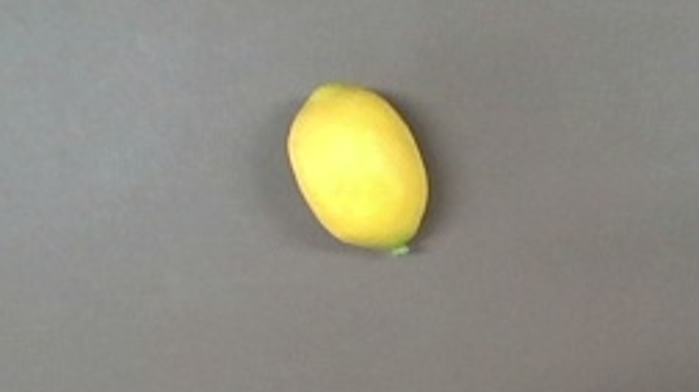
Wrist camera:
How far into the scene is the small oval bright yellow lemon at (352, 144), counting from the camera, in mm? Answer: about 519 millimeters
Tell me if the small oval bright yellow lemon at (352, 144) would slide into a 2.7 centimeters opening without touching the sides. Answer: no
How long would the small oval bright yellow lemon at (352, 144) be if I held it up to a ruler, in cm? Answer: about 8.8 centimeters
